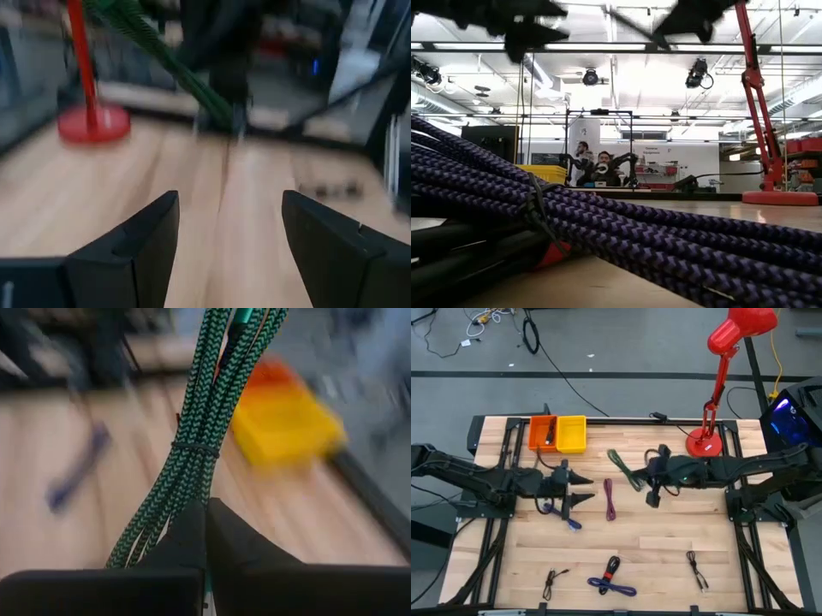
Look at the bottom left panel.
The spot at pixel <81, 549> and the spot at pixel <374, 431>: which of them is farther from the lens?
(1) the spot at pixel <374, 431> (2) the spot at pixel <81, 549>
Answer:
1
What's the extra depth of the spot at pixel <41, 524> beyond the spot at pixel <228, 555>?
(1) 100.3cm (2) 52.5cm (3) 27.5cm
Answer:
3
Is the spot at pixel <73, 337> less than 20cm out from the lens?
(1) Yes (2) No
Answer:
2
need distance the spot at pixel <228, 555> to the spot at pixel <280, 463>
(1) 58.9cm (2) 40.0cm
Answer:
2
